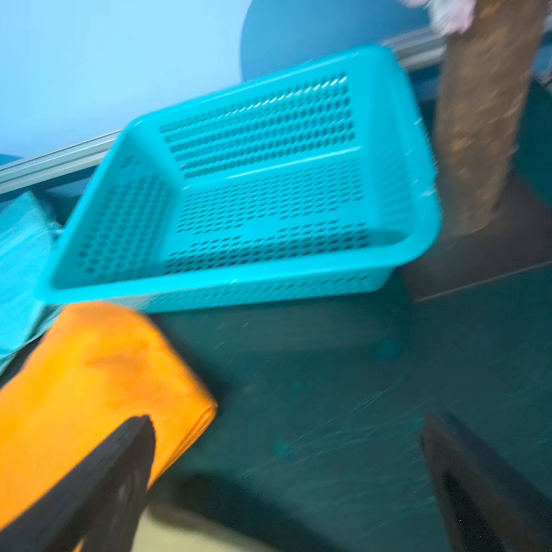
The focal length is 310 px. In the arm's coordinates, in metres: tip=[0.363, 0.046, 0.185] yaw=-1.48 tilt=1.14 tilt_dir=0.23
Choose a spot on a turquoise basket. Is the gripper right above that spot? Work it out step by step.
Turquoise basket: pixel (258, 194)
Where the gripper would land: (355, 493)
Error right in the image ≈ -0.085 m
Error up in the image ≈ 0.319 m
Image right, in the arm's axes = (cos(yaw), sin(yaw)) = (cos(-1.48), sin(-1.48)) = (0.091, -0.996)
Image up, in the arm's axes = (-sin(yaw), cos(yaw)) = (0.996, 0.091)
Move = error right · image right + error up · image up = -0.085 · (0.091, -0.996) + 0.319 · (0.996, 0.091) = (0.310, 0.114) m
Target = tip + move = (0.363, 0.046) + (0.310, 0.114) = (0.673, 0.160) m
Length of the move = √(0.310² + 0.114²) = 0.330 m
Lined up (within 0.02 m)? 0.330 ≥ 0.02, so no
